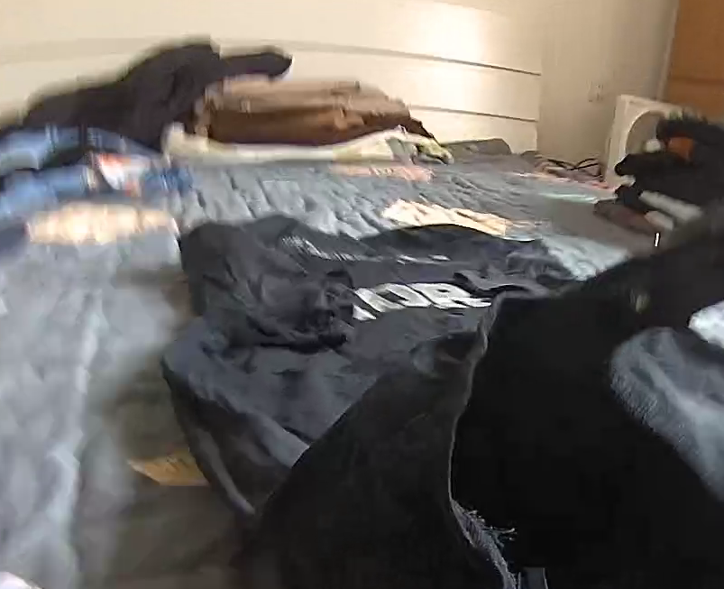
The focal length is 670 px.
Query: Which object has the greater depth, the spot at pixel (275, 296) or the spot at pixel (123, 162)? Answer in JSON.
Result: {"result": "spot at pixel (123, 162)"}
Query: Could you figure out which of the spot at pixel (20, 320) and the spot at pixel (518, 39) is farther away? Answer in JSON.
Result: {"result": "spot at pixel (518, 39)"}
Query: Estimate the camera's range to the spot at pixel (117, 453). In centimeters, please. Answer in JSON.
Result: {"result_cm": 32.0}
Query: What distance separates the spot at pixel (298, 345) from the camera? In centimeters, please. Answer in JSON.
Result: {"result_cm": 47.5}
